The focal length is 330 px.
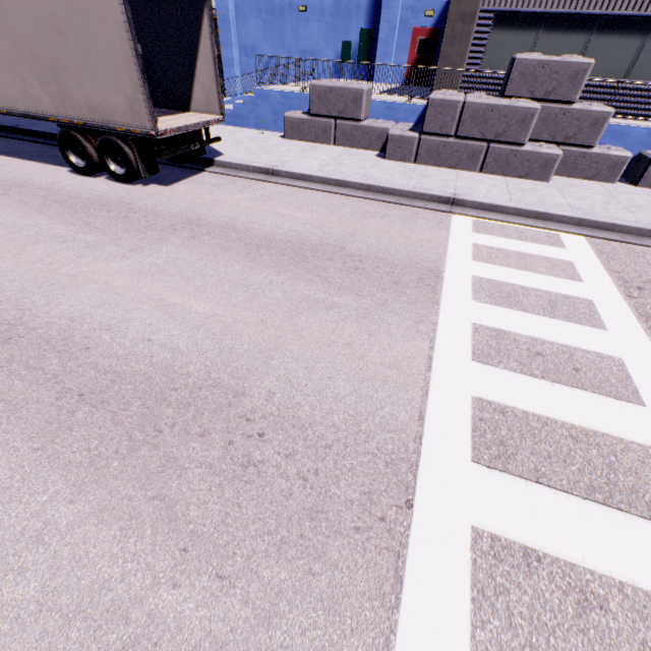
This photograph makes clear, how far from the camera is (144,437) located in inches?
120

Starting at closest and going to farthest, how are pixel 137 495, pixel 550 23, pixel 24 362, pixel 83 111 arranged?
pixel 137 495 < pixel 24 362 < pixel 83 111 < pixel 550 23

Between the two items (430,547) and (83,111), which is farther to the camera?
(83,111)

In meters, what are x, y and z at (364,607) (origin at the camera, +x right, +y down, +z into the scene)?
(0.26, 1.90, 2.19)

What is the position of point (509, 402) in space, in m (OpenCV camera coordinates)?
(2.03, 0.85, 3.59)

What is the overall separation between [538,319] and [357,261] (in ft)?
9.73

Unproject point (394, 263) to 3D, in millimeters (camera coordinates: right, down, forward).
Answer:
(1237, -1109, 5863)

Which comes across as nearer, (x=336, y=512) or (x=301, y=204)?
(x=336, y=512)

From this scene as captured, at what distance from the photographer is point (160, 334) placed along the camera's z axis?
163 inches

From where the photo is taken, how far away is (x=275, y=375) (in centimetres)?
370

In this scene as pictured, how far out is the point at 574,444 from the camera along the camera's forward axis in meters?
3.23

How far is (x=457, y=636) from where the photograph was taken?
2.11 m

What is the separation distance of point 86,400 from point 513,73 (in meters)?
12.5

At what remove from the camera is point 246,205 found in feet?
25.0

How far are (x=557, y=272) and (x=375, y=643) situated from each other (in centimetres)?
629

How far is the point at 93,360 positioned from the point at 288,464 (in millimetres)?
2610

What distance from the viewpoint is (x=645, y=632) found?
2.17m

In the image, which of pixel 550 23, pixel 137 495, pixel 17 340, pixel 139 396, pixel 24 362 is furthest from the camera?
pixel 550 23

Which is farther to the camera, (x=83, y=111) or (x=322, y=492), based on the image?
(x=83, y=111)

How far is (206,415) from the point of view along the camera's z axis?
326 cm

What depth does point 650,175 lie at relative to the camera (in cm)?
950

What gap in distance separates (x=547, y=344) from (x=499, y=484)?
2385 mm

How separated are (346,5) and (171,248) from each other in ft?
66.7
